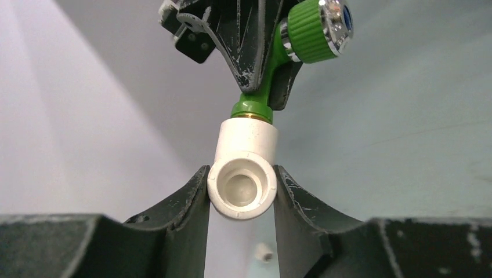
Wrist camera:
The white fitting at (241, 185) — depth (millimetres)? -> 129
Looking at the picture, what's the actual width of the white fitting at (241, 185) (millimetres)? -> 30
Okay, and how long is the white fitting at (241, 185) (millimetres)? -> 55
